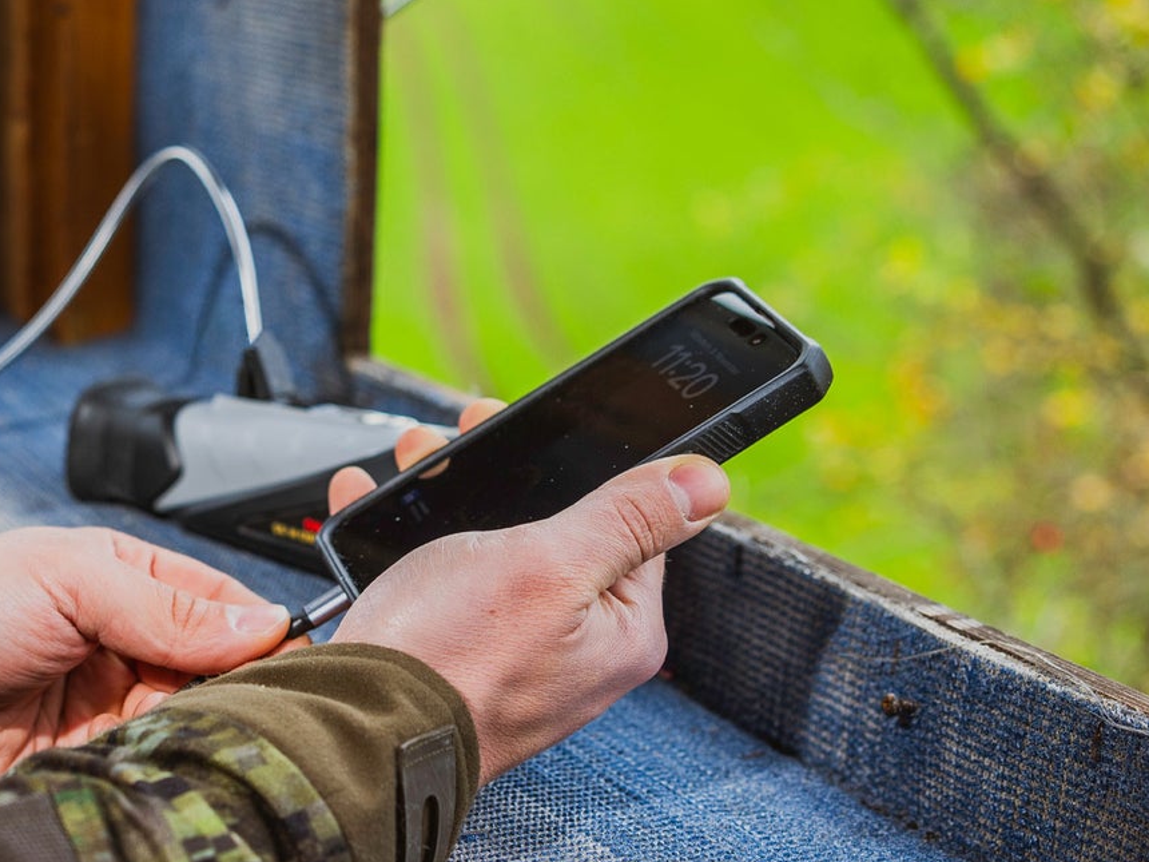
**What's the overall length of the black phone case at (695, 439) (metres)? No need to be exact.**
0.15

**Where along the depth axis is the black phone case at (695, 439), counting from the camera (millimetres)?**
625

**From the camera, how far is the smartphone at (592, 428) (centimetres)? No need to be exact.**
67

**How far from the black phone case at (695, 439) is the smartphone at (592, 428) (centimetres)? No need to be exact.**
5

